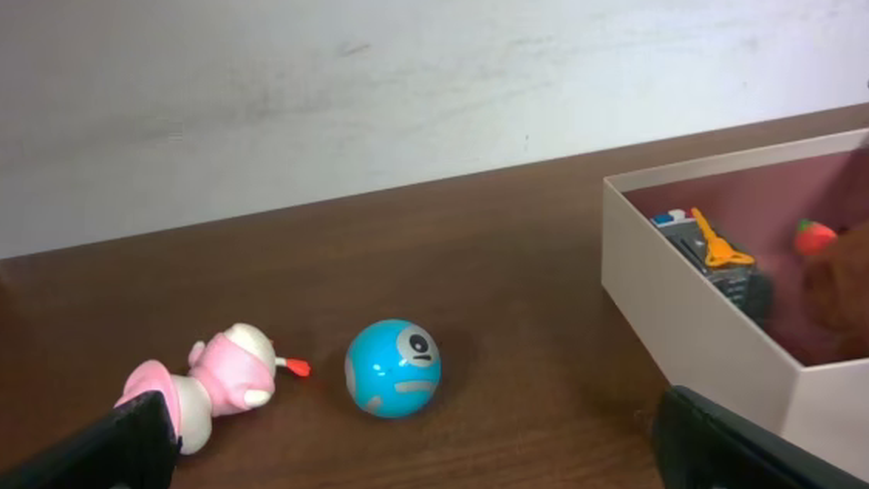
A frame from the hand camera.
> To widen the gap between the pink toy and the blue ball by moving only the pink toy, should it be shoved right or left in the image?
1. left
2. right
1.
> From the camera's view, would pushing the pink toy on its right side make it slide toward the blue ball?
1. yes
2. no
2.
